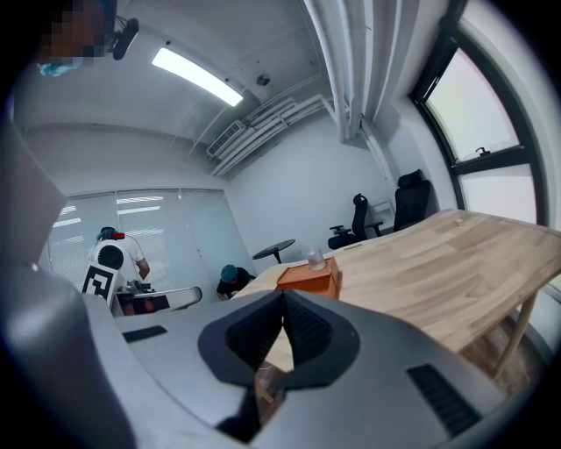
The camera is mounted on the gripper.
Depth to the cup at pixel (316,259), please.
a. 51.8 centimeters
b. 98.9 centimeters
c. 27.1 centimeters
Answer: a
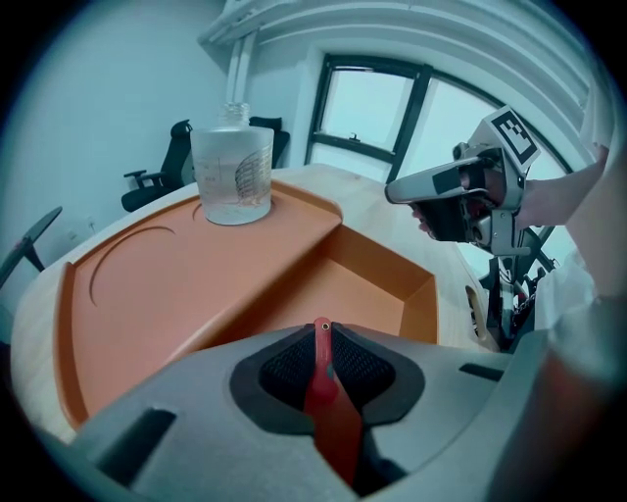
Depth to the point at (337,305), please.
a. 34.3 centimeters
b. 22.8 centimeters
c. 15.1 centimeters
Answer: c
